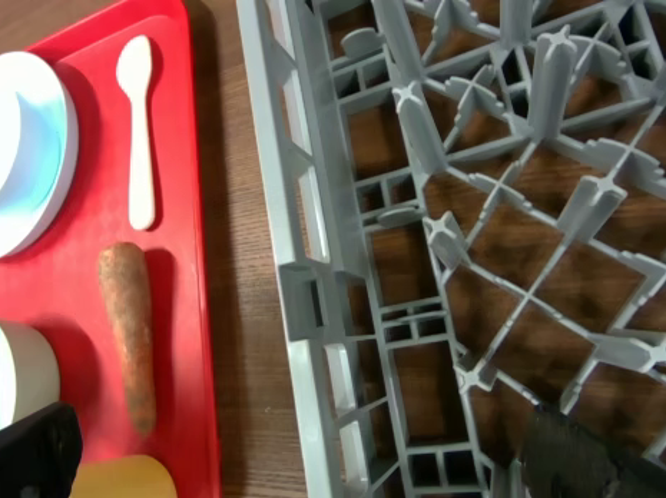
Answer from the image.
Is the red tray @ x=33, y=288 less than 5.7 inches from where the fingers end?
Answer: no
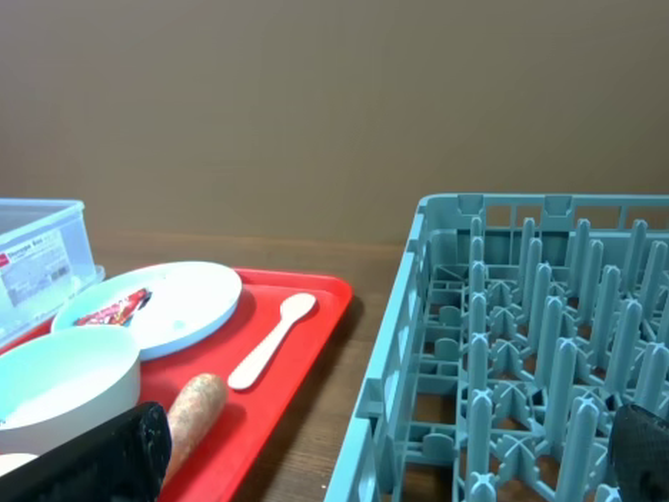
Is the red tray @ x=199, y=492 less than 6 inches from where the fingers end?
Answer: no
